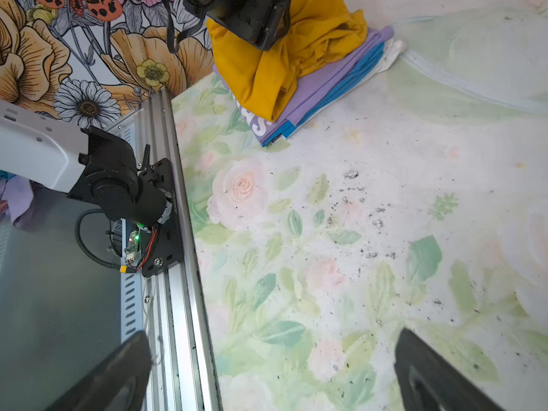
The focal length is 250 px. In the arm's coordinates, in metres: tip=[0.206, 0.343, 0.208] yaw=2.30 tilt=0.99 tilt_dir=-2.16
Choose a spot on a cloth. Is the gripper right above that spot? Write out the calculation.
Cloth: at (327, 30)
Going straight down, the gripper lands at: (339, 340)
Offset right in the image ≈ 0.040 m (measured parallel to the ground, though from here the point appears left of the landing spot)
Offset up in the image ≈ 0.356 m
Image right, in the arm's axes = (cos(yaw), sin(yaw)) = (cos(2.30), sin(2.30)) = (-0.666, 0.746)
Image up, in the arm's axes = (-sin(yaw), cos(yaw)) = (-0.746, -0.666)
Move = offset right × image right + offset up × image up = 0.040 × (-0.666, 0.746) + 0.356 × (-0.746, -0.666) = (-0.292, -0.207) m
Target = tip + move = (0.206, 0.343) + (-0.292, -0.207) = (-0.086, 0.136) m
Distance to move = √((-0.292)² + (-0.207)²) = 0.358 m
Lined up (within 0.02 m)? 0.358 ≥ 0.02, so no
